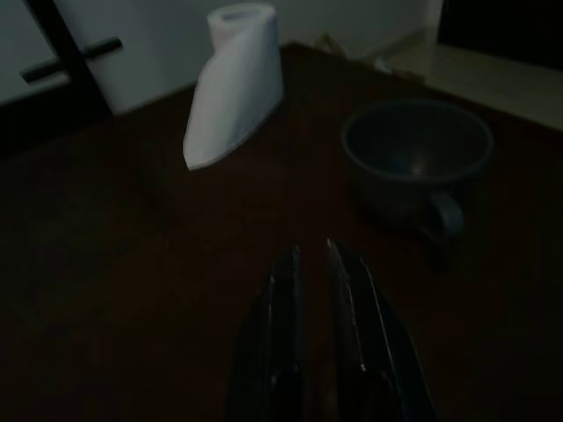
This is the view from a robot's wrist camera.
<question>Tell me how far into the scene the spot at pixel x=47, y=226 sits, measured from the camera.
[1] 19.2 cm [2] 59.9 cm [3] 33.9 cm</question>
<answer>3</answer>
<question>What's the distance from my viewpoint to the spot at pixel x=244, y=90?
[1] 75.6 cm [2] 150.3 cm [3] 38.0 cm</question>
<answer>3</answer>
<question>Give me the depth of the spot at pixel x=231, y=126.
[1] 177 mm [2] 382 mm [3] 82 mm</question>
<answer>2</answer>
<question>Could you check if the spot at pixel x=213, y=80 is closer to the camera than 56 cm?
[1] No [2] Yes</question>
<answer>2</answer>
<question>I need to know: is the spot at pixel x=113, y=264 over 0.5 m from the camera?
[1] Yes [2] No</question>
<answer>2</answer>
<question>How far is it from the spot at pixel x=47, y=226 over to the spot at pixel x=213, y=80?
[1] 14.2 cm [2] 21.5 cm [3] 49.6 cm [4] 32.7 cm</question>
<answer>2</answer>
